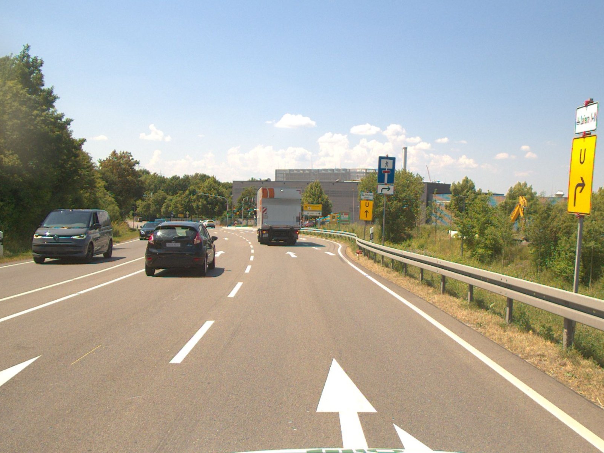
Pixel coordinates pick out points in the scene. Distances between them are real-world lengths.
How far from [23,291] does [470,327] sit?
9542 millimetres

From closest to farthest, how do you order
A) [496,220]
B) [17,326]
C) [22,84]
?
[17,326]
[22,84]
[496,220]

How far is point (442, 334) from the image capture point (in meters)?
8.39

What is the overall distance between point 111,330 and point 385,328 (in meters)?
3.91

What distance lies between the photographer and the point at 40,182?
34545 mm

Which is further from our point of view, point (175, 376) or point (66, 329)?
point (66, 329)

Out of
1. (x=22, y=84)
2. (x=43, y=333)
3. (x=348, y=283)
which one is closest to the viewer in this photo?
(x=43, y=333)

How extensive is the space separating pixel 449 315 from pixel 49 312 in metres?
6.65

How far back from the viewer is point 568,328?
8730 millimetres

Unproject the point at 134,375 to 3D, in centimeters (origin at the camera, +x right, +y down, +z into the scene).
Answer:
(-169, 143, 621)

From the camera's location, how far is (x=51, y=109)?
33947 mm

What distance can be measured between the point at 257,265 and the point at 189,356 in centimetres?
1429

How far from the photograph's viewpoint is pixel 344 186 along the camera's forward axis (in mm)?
28219

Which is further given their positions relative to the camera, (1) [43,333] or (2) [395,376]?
(1) [43,333]

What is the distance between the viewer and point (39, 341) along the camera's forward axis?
797 centimetres

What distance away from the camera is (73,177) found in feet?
140

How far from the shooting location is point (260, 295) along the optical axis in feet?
41.8

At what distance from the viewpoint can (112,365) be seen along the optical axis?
660 centimetres

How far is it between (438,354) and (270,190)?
31399 mm

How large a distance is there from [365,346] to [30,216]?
2990 cm

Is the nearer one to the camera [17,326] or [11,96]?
[17,326]

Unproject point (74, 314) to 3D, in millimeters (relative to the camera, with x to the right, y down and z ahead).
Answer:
(-3750, 1385, 10220)

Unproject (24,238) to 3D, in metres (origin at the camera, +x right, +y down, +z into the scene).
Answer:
(-14.89, 0.62, 33.29)
